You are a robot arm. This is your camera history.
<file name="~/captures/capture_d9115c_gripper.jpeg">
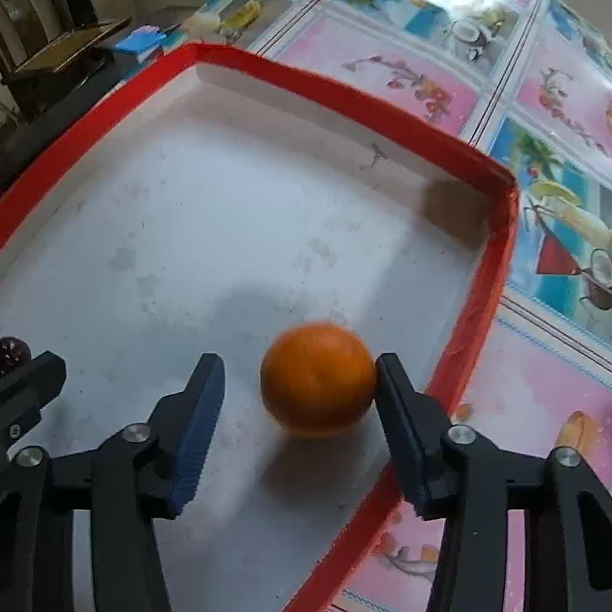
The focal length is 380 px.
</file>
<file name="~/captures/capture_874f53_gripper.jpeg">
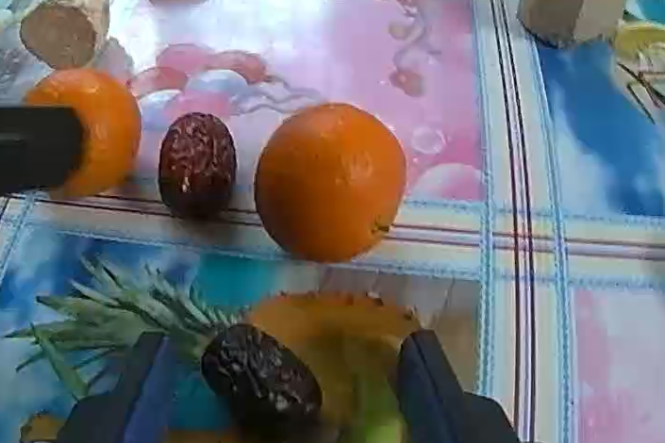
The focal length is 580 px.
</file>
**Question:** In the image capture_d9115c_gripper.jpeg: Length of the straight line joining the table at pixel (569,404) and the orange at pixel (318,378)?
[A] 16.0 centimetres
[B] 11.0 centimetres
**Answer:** B

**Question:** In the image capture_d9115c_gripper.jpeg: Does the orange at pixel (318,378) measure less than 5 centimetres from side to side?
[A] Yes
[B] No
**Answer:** A

